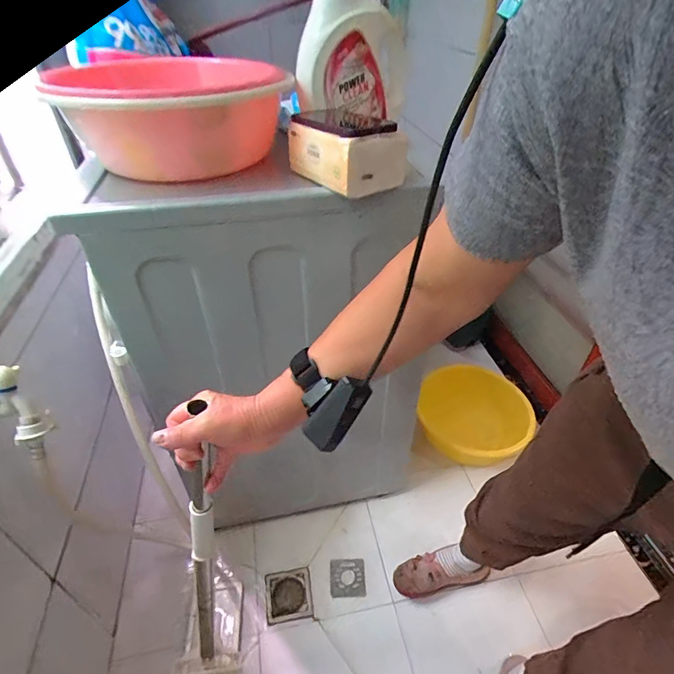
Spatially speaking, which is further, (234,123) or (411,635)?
(411,635)

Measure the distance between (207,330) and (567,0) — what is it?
1.966 feet

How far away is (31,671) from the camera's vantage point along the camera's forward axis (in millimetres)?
740

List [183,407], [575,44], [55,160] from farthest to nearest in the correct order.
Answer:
1. [55,160]
2. [183,407]
3. [575,44]

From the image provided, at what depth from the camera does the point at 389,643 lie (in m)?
0.897

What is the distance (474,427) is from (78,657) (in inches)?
38.88

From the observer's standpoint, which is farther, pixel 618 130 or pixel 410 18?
pixel 410 18

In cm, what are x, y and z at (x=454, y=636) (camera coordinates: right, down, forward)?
(25.3, 64.5, 90.2)

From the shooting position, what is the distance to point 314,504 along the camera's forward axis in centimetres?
108.6

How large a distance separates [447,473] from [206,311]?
0.834 meters

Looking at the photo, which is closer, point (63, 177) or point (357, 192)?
point (357, 192)

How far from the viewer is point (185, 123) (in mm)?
559

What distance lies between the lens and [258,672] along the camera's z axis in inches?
33.56

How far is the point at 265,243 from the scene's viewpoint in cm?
59.7

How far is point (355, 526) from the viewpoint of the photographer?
107.8 centimetres

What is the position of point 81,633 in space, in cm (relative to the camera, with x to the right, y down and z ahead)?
(-49.0, 56.9, 80.3)

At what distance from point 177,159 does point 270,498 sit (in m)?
0.821

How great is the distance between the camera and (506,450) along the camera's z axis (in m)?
1.143

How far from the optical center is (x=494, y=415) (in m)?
1.122

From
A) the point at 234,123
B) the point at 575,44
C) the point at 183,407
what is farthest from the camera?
the point at 234,123

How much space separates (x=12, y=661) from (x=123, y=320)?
0.639 metres

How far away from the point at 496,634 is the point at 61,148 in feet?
4.766

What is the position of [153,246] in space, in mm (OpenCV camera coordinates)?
(-245, -120, 558)
